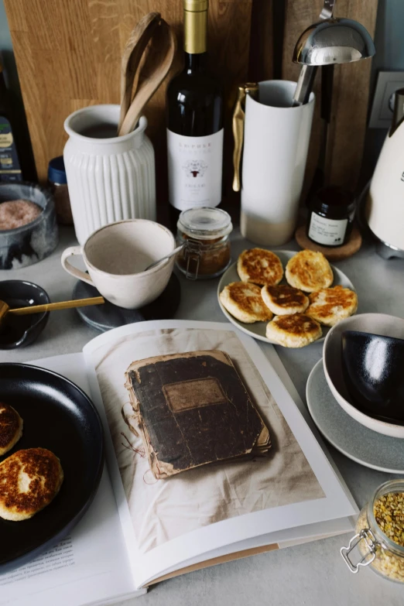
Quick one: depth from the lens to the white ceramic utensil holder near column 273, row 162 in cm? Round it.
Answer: 95 centimetres
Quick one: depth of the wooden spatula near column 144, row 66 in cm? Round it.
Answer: 94 centimetres
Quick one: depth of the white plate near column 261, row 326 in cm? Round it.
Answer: 90 centimetres
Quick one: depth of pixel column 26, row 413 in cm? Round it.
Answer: 81 centimetres
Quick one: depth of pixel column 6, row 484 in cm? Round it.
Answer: 74 centimetres
